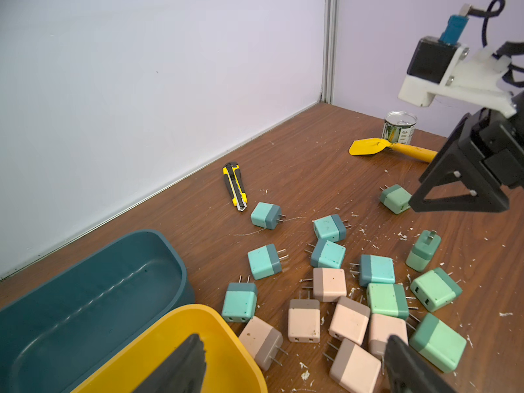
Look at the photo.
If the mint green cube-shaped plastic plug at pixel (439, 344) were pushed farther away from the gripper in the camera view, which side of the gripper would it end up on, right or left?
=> right
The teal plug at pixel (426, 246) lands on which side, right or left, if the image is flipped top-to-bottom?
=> right
